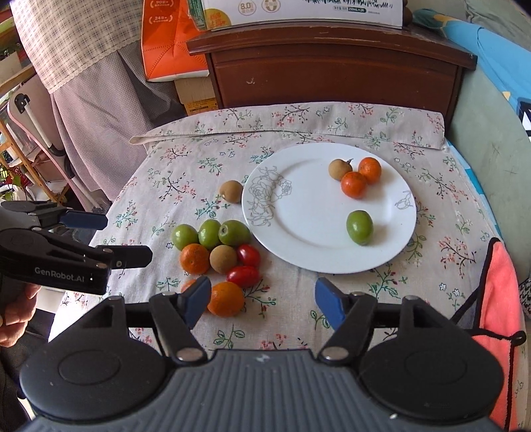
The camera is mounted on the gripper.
(1) What's the grasp width for the brown fruit at (223,258)?
Solution: 2.8 centimeters.
(2) Next: the dark wooden cabinet or the green fruit at (359,227), which is closer to the camera?
Solution: The green fruit.
(3) Distance of the white plate at (299,229) relative to the dark wooden cabinet at (335,76)?
Solution: 27.3 centimeters.
(4) How far does the camera sit from the white plate?
Solution: 26.2 centimeters.
